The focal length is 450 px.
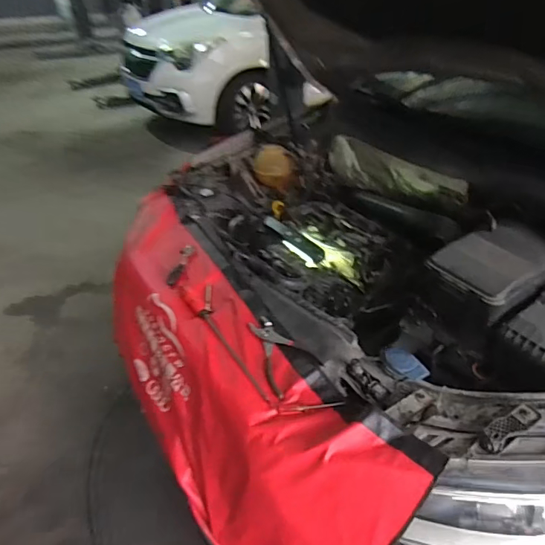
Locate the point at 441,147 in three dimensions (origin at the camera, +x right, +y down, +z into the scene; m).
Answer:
(0.671, -0.497, 1.754)

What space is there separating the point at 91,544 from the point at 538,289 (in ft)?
5.20

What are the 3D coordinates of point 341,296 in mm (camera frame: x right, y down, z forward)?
(199, 68, 1281)

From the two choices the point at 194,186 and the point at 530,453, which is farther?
the point at 194,186

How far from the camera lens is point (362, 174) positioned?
5.488 ft

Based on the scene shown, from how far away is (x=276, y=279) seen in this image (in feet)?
3.81

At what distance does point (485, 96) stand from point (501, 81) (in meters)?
0.09

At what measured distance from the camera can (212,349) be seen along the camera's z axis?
3.153 ft

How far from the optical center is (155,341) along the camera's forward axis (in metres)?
1.11

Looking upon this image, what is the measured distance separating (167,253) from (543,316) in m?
0.94

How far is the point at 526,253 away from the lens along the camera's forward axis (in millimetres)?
997

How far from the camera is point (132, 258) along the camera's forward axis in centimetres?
130.6

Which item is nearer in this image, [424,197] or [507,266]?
[507,266]

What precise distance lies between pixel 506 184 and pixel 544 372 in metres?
0.90

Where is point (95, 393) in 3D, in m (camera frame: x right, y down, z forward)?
(-0.790, 0.542, 2.055)

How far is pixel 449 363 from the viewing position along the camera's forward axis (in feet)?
3.52

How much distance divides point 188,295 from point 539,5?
4.125ft

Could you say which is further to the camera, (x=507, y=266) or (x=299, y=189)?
(x=299, y=189)

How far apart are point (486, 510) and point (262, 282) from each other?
765 millimetres

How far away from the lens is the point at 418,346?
1091 millimetres

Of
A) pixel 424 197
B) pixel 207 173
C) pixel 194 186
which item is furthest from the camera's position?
pixel 207 173

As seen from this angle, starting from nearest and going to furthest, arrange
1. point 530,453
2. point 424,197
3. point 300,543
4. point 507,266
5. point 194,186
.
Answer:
point 530,453, point 300,543, point 507,266, point 424,197, point 194,186

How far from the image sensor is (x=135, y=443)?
1790 millimetres
